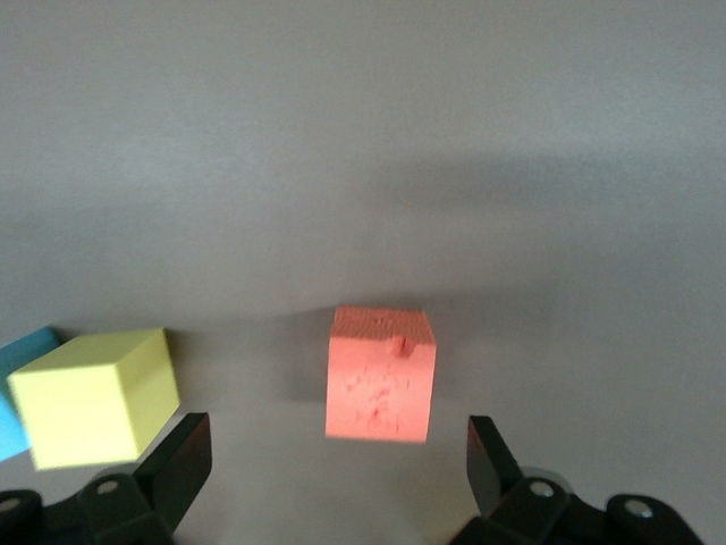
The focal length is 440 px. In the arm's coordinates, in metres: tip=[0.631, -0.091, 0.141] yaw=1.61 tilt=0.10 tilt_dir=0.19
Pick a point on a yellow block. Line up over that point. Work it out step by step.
Yellow block: at (94, 400)
Where the gripper would land: (345, 359)
Gap right in the image ≈ -0.144 m
Gap up in the image ≈ -0.020 m
Image right, in the arm's axes = (cos(yaw), sin(yaw)) = (cos(1.61), sin(1.61)) = (-0.039, 0.999)
Image up, in the arm's axes = (-sin(yaw), cos(yaw)) = (-0.999, -0.039)
Move = gap right × image right + gap up × image up = -0.144 × (-0.039, 0.999) + (-0.020) × (-0.999, -0.039) = (0.026, -0.143) m
Target = tip + move = (0.631, -0.091) + (0.026, -0.143) = (0.657, -0.234) m
Distance to move = √(0.026² + (-0.143)²) = 0.145 m
Lined up already (within 0.02 m)? 0.145 ≥ 0.02, so no
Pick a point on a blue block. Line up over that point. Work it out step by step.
Blue block: at (24, 351)
Where the gripper would land: (345, 359)
Gap right in the image ≈ -0.206 m
Gap up in the image ≈ -0.002 m
Image right, in the arm's axes = (cos(yaw), sin(yaw)) = (cos(1.61), sin(1.61)) = (-0.039, 0.999)
Image up, in the arm's axes = (-sin(yaw), cos(yaw)) = (-0.999, -0.039)
Move = gap right × image right + gap up × image up = -0.206 × (-0.039, 0.999) + (-0.002) × (-0.999, -0.039) = (0.010, -0.206) m
Target = tip + move = (0.631, -0.091) + (0.010, -0.206) = (0.641, -0.297) m
Distance to move = √(0.010² + (-0.206)²) = 0.206 m
Lined up already (within 0.02 m)? 0.206 ≥ 0.02, so no
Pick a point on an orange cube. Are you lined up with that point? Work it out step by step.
Orange cube: at (381, 358)
Where the gripper would land: (345, 359)
Gap right in the image ≈ 0.020 m
Gap up in the image ≈ 0.000 m
Image right, in the arm's axes = (cos(yaw), sin(yaw)) = (cos(1.61), sin(1.61)) = (-0.039, 0.999)
Image up, in the arm's axes = (-sin(yaw), cos(yaw)) = (-0.999, -0.039)
Move = gap right × image right + gap up × image up = 0.020 × (-0.039, 0.999) + 0.000 × (-0.999, -0.039) = (-0.001, 0.020) m
Target = tip + move = (0.631, -0.091) + (-0.001, 0.020) = (0.630, -0.071) m
Distance to move = √((-0.001)² + 0.020²) = 0.02002 m
Lined up (within 0.02 m)? 0.02002 ≥ 0.02, so no
